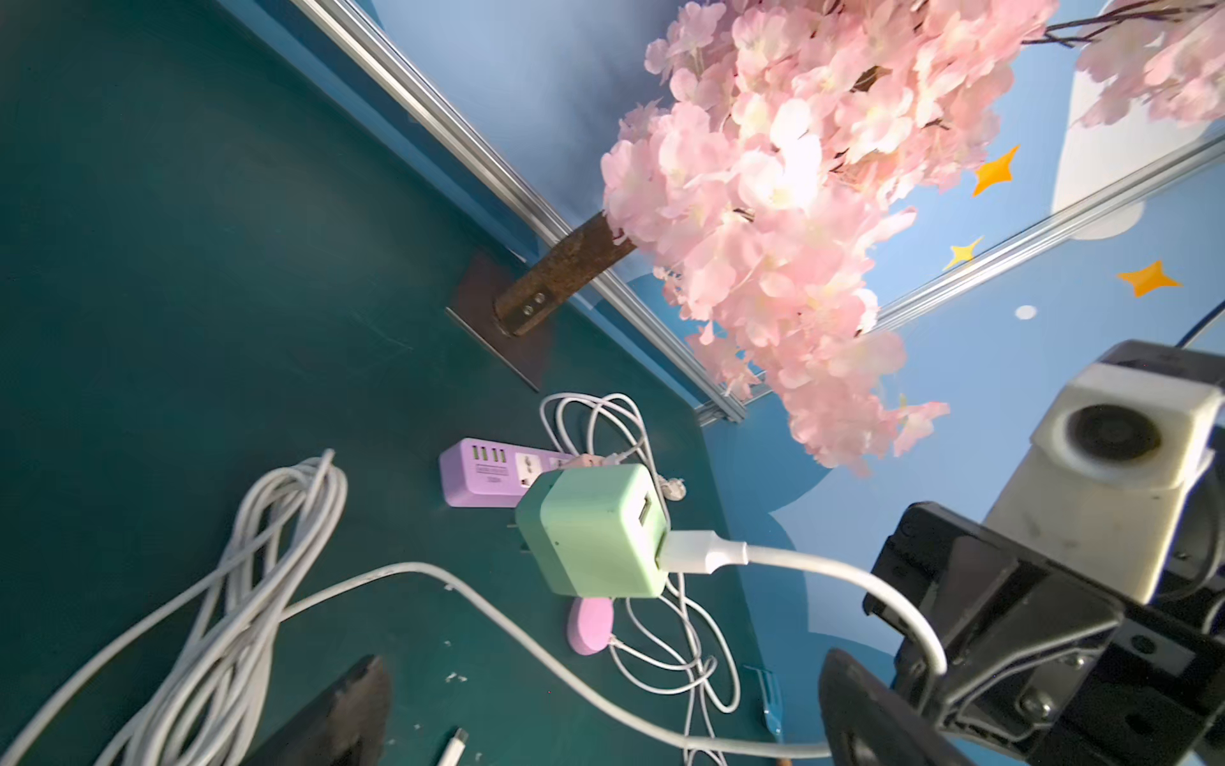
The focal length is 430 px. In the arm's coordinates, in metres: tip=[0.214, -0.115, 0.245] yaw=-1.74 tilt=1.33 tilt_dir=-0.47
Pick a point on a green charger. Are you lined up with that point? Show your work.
Green charger: pixel (589, 514)
Where the gripper would land if lowered straight down: (241, 744)
Gap right in the picture ≈ 0.007 m
Gap up in the picture ≈ 0.041 m
Picture right, in the arm's axes = (cos(yaw), sin(yaw)) = (cos(-1.74), sin(-1.74)) = (-0.168, -0.986)
Picture up, in the arm's axes = (-sin(yaw), cos(yaw)) = (0.986, -0.168)
Move = gap right · picture right + gap up · picture up = 0.007 · (-0.168, -0.986) + 0.041 · (0.986, -0.168) = (0.039, -0.014) m
New position = tip + move = (0.214, -0.115) + (0.039, -0.014) = (0.253, -0.129) m
Distance to move = √(0.039² + (-0.014)²) = 0.041 m
Lined up (within 0.02 m)? 0.041 ≥ 0.02, so no
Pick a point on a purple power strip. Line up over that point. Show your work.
Purple power strip: pixel (491, 472)
Where the gripper would land if lowered straight down: (241, 744)
Gap right in the picture ≈ 0.094 m
Gap up in the picture ≈ 0.185 m
Picture right, in the arm's axes = (cos(yaw), sin(yaw)) = (cos(-1.74), sin(-1.74)) = (-0.168, -0.986)
Picture up, in the arm's axes = (-sin(yaw), cos(yaw)) = (0.986, -0.168)
Move = gap right · picture right + gap up · picture up = 0.094 · (-0.168, -0.986) + 0.185 · (0.986, -0.168) = (0.167, -0.124) m
New position = tip + move = (0.214, -0.115) + (0.167, -0.124) = (0.381, -0.239) m
Distance to move = √(0.167² + (-0.124)²) = 0.208 m
Already lined up (within 0.02 m)? 0.208 ≥ 0.02, so no
